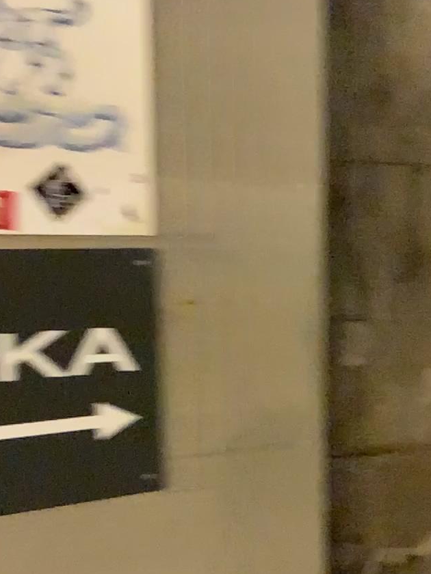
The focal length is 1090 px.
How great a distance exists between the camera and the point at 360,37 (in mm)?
2121

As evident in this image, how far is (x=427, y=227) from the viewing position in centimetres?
222

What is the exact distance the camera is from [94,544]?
1743 millimetres

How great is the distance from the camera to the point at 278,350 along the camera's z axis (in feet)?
6.36

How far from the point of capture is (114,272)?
1748 millimetres

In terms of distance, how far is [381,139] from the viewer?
2156 mm

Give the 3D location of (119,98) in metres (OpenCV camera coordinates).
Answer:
(-0.15, -0.29, 1.74)

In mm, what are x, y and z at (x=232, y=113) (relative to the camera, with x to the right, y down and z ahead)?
(30, -289, 1857)

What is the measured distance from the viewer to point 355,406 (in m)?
2.14

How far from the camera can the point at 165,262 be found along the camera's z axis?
179 centimetres

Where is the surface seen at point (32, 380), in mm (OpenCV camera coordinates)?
(-277, 143, 1676)

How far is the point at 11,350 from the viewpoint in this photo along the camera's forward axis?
1.66 meters
